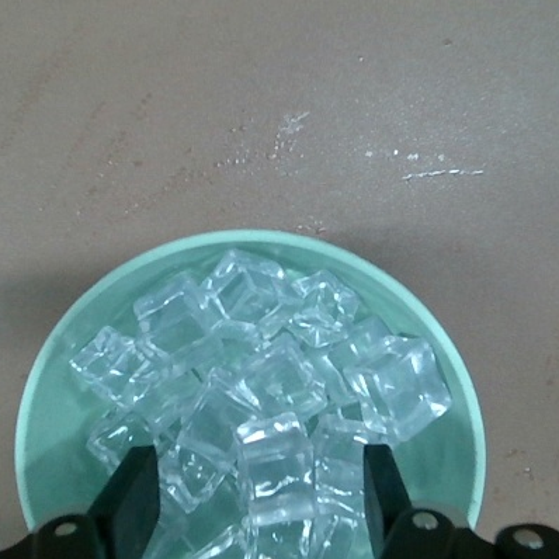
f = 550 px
To grab the ice cube near (x=322, y=322), do I steer left or right?
Answer:
Right
gripper to the pale green round dish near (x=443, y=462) move?? left right up down fwd back
In mm, please.
Answer:
Right by 54 mm, up by 4 mm, back by 4 mm
